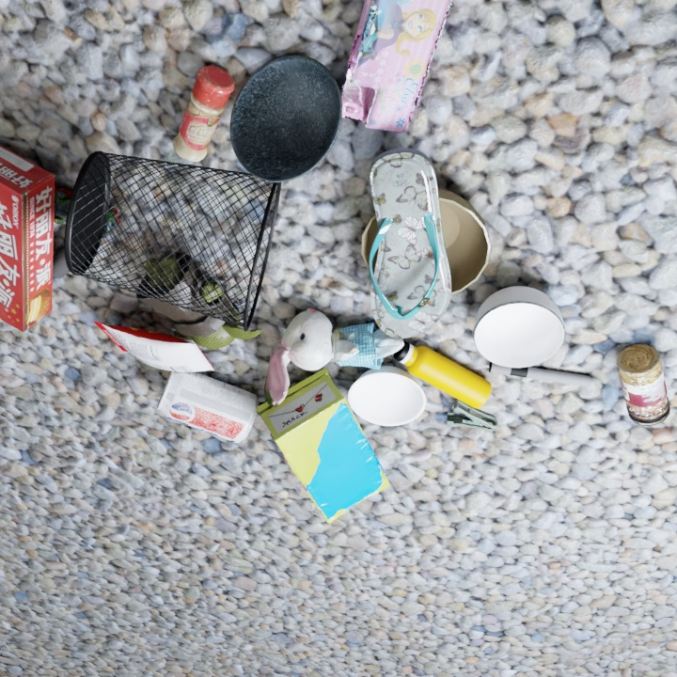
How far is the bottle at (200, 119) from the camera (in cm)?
96.3
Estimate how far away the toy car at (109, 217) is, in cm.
108.0
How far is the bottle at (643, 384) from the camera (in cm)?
115.8
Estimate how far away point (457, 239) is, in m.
1.01
